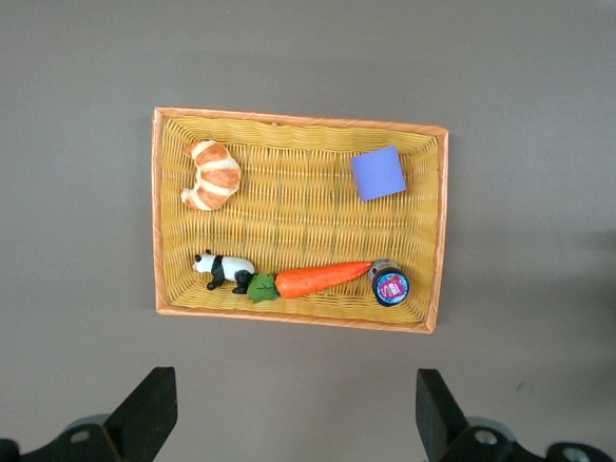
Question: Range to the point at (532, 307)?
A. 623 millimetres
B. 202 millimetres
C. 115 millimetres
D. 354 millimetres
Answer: A. 623 millimetres

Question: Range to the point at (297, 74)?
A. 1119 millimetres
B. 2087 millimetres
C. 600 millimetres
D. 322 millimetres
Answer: C. 600 millimetres

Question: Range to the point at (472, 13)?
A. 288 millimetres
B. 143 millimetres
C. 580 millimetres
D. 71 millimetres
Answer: C. 580 millimetres

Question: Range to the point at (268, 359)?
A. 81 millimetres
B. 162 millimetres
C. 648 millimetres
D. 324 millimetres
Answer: C. 648 millimetres

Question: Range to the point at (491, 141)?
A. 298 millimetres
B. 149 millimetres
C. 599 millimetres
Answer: C. 599 millimetres

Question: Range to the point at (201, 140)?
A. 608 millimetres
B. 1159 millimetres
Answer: A. 608 millimetres

